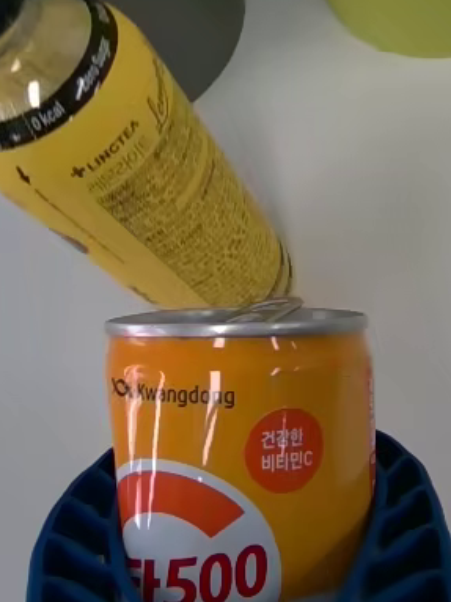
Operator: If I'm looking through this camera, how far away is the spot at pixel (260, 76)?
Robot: 35.5 centimetres
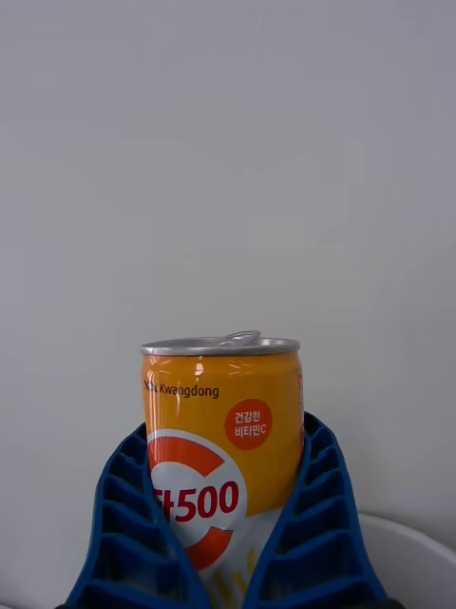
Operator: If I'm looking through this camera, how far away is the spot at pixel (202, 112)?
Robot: 22.0 centimetres
